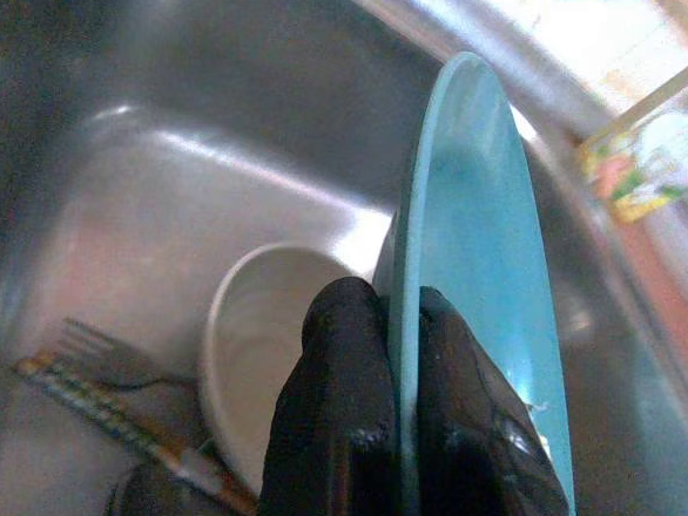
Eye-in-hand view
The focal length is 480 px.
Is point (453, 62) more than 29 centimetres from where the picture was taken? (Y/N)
N
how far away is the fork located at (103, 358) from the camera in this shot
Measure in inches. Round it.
~9 inches
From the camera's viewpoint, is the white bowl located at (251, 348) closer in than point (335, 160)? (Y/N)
Y
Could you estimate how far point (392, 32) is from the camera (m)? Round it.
~0.29 metres
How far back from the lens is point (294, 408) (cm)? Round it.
~6 centimetres
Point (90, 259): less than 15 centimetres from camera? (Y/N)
N
